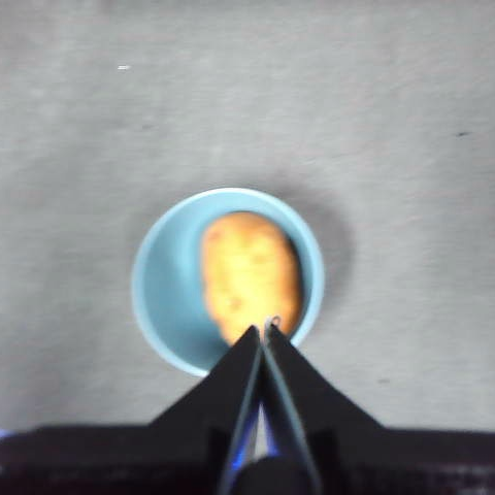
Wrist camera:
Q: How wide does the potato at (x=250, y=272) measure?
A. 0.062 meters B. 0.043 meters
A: A.
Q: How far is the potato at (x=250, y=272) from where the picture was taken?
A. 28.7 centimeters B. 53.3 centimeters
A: A.
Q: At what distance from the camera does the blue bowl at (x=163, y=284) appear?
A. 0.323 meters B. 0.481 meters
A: A.
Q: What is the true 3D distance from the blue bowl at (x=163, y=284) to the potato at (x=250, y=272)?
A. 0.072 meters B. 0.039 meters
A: A.
